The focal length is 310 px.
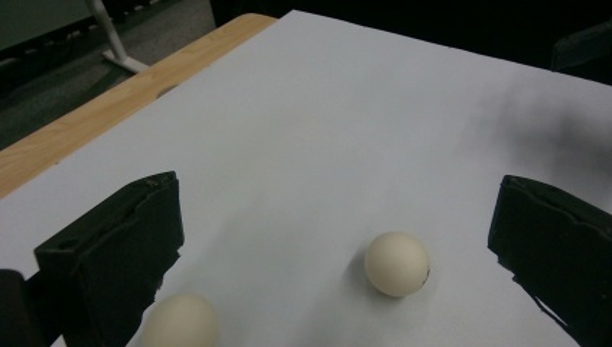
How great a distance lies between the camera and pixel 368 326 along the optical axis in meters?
0.191

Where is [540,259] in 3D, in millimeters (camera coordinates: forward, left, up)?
(69, -53, -19)

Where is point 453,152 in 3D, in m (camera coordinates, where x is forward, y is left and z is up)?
(0.291, -0.139, 0.019)

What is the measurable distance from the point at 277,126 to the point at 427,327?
21.5 cm

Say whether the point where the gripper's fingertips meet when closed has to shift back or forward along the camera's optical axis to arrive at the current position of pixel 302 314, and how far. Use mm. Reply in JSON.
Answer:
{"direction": "forward", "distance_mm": 83}

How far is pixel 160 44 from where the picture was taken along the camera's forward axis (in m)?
1.697

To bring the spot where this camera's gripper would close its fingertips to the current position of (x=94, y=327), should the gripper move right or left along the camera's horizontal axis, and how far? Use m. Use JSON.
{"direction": "left", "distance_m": 0.050}

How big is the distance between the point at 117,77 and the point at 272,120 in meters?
1.515

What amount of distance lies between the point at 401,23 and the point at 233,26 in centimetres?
38.3

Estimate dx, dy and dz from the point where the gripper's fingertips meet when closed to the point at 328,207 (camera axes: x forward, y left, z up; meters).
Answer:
(0.137, -0.008, -0.021)

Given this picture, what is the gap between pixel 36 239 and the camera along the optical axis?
0.232 meters

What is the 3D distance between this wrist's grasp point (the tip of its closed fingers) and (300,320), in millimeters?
118

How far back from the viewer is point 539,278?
0.070 meters

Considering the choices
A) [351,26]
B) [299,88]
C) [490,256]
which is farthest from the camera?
[351,26]

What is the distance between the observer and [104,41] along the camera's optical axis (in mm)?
1726

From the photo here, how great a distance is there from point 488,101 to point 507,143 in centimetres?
6.7

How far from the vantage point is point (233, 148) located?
0.968 feet

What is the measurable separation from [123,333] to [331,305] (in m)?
0.154

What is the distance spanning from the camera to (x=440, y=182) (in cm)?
26.7

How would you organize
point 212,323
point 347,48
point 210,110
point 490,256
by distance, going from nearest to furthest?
point 212,323 < point 490,256 < point 210,110 < point 347,48

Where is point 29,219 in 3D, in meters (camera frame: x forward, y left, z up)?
(0.244, 0.216, -0.036)

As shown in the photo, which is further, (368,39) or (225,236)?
(368,39)

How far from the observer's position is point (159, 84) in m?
0.403

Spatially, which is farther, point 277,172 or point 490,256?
point 277,172

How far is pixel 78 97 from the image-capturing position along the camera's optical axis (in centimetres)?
139.4

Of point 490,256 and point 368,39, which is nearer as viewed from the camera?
point 490,256

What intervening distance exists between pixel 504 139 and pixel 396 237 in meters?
0.191
